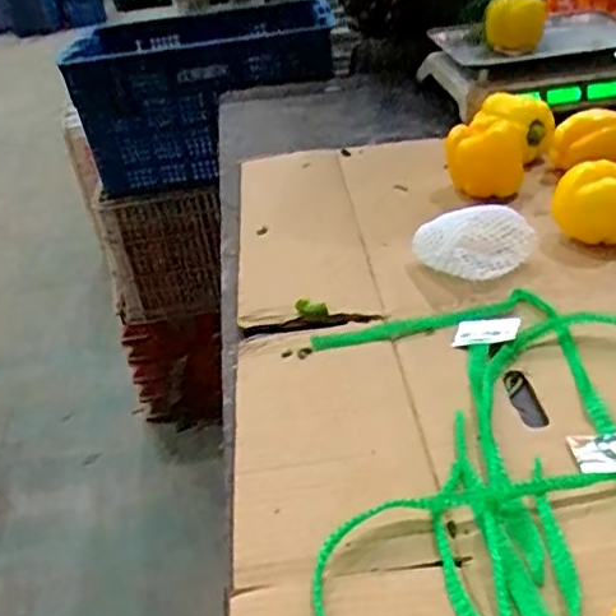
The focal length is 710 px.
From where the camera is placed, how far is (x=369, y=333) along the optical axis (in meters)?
0.68

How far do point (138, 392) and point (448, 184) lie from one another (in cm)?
134.9

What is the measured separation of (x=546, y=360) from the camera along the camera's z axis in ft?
2.01

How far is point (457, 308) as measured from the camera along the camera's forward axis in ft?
2.36

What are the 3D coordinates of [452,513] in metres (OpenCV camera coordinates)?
(0.098, 0.139, 0.479)

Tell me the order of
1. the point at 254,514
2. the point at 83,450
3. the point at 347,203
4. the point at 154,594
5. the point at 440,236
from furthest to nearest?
the point at 83,450, the point at 154,594, the point at 347,203, the point at 440,236, the point at 254,514

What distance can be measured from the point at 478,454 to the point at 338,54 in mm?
1200

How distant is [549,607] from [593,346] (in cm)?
26.4

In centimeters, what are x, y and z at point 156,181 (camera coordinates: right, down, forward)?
(-33.9, -28.2, 159.8)

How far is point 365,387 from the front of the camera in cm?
60.6

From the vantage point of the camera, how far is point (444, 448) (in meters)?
0.54

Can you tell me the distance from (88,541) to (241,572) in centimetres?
139.9

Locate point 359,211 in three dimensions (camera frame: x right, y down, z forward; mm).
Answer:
(63, -121, 883)

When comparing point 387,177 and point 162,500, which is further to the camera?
point 162,500

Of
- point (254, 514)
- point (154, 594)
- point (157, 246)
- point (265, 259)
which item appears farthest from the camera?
point (157, 246)

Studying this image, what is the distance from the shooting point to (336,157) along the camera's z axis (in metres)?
1.01

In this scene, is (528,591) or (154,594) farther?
(154,594)

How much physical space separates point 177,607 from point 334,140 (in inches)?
40.55

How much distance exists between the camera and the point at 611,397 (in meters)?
0.57

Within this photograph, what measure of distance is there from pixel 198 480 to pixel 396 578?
1482mm

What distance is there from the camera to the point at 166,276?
1.81 m

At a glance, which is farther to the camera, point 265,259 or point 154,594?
point 154,594

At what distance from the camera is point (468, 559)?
1.492ft
